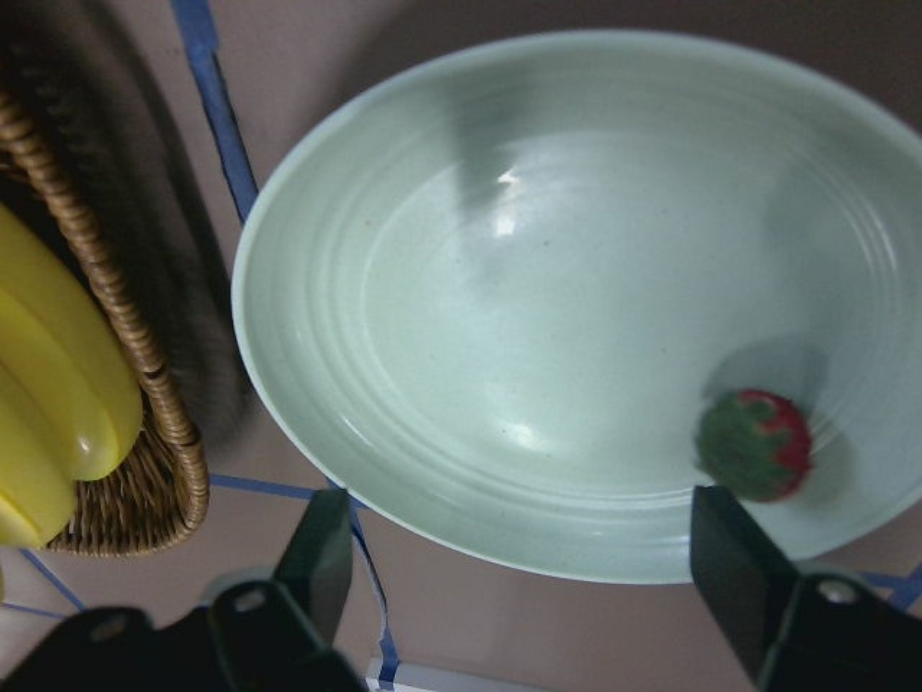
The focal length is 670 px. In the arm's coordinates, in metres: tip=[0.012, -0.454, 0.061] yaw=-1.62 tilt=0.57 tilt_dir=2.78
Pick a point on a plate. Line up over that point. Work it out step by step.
Plate: at (549, 241)
Where the gripper would land: (549, 348)
Offset right in the picture ≈ -0.001 m
Offset up in the picture ≈ 0.039 m
Picture right, in the arm's axes = (cos(yaw), sin(yaw)) = (cos(-1.62), sin(-1.62)) = (-0.049, -0.999)
Picture up, in the arm's axes = (-sin(yaw), cos(yaw)) = (0.999, -0.049)
Move = offset right × picture right + offset up × picture up = -0.001 × (-0.049, -0.999) + 0.039 × (0.999, -0.049) = (0.039, -0.001) m
Goal = tip + move = (0.012, -0.454) + (0.039, -0.001) = (0.051, -0.455) m
Distance to move = √(0.039² + (-0.001)²) = 0.039 m
Lined up already (within 0.02 m)? 0.039 ≥ 0.02, so no
